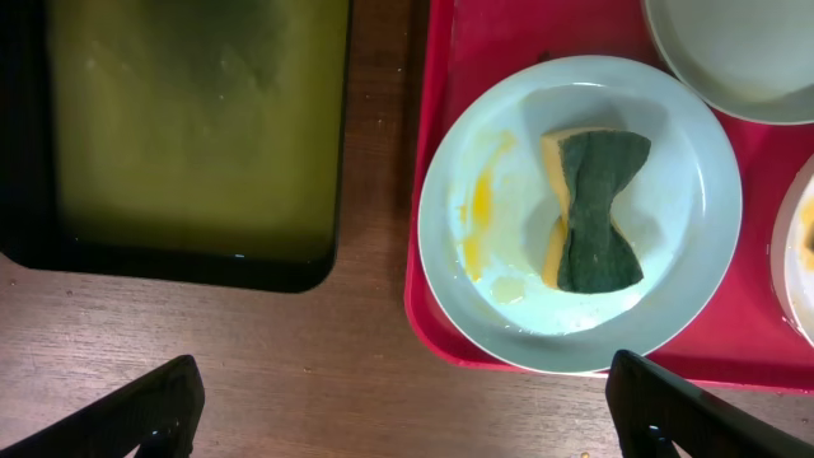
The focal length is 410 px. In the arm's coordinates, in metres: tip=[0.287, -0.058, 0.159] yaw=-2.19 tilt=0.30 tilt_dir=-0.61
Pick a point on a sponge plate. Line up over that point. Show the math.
Sponge plate: at (688, 191)
Where the gripper would land: (407, 243)
Error right in the image: about 0.173 m
Error up in the image: about 0.035 m
Image right, in the arm's axes = (cos(yaw), sin(yaw)) = (cos(-2.19), sin(-2.19)) = (-0.580, -0.814)
Image up, in the arm's axes = (-sin(yaw), cos(yaw)) = (0.814, -0.580)
Move = error right * image right + error up * image up = 0.173 * (-0.580, -0.814) + 0.035 * (0.814, -0.580) = (-0.072, -0.161) m
New position = tip + move = (0.287, -0.058) + (-0.072, -0.161) = (0.215, -0.219) m
Distance to move = sqrt((-0.072)^2 + (-0.161)^2) = 0.176 m
Lined up before moving (within 0.02 m)? 0.176 >= 0.02, so no
